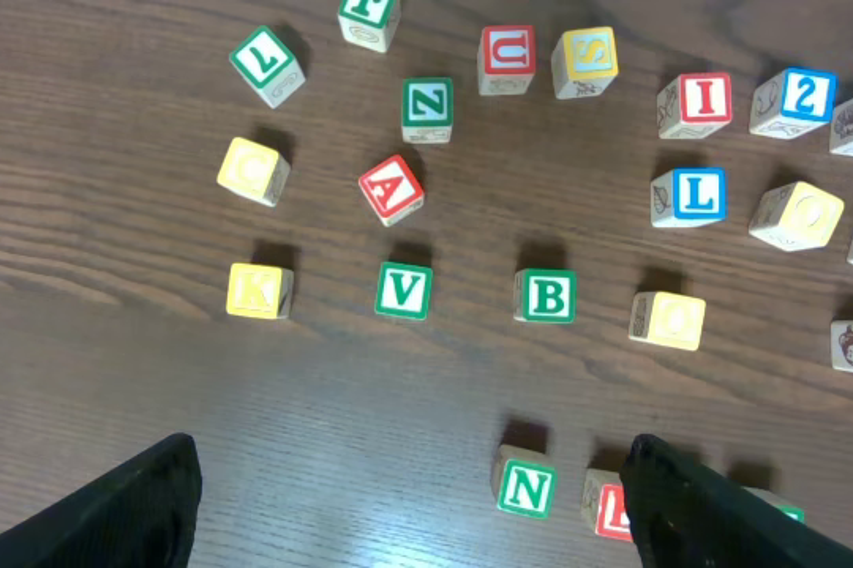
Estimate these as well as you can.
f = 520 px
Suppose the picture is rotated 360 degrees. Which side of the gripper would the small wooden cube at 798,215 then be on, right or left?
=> right
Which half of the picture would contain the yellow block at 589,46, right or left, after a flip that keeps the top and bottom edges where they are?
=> left
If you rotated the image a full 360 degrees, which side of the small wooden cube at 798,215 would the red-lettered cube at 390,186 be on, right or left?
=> left
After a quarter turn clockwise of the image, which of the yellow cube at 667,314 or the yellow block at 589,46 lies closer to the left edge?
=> the yellow cube
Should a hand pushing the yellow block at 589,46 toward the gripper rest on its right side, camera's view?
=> yes
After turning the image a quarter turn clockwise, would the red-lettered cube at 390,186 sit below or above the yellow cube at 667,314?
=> above
